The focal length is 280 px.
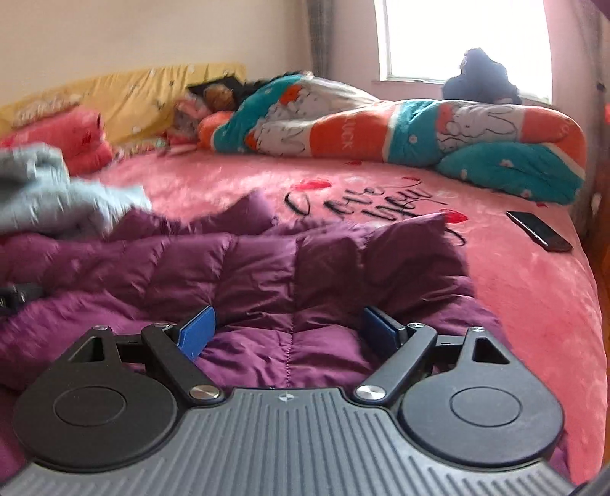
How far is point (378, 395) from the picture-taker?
6.1 centimetres

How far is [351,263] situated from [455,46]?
2.147 meters

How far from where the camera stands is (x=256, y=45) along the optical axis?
5.647 feet

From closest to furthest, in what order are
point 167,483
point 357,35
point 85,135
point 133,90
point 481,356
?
point 167,483 → point 481,356 → point 85,135 → point 133,90 → point 357,35

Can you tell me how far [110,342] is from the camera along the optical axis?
0.246 feet

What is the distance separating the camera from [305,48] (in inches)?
79.54

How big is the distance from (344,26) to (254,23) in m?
0.756

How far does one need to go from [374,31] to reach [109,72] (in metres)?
1.915

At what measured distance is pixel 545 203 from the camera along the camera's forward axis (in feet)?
1.592

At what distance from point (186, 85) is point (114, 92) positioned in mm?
487

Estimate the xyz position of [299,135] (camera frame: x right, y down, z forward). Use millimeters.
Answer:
(-16, -371, 801)

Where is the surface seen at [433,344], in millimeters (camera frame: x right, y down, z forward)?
(44, 29, 87)

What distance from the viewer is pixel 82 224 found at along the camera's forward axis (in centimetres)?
30.0

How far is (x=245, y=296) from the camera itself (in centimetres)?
20.5

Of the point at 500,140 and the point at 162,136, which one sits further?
the point at 162,136

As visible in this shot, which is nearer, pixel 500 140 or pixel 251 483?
pixel 251 483

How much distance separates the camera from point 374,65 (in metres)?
1.822

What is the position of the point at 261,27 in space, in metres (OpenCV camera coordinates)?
(-0.341, -1.817, 1.667)

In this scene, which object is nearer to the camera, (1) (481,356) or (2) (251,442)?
(2) (251,442)

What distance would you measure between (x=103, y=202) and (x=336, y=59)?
2.382m

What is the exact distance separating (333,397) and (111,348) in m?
0.069

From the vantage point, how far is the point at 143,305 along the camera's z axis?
0.666 feet

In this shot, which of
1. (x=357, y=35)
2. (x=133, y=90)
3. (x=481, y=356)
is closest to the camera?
(x=481, y=356)
